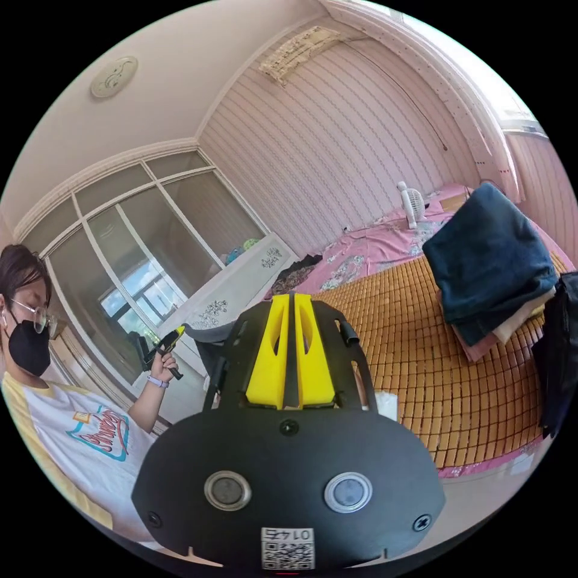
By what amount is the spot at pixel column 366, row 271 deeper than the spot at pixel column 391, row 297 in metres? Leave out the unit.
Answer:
0.29
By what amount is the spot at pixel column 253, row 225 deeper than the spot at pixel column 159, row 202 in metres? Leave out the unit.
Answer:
0.79
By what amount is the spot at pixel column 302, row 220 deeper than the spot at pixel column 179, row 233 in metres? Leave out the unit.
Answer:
0.47
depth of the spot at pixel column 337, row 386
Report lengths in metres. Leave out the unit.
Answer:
0.06
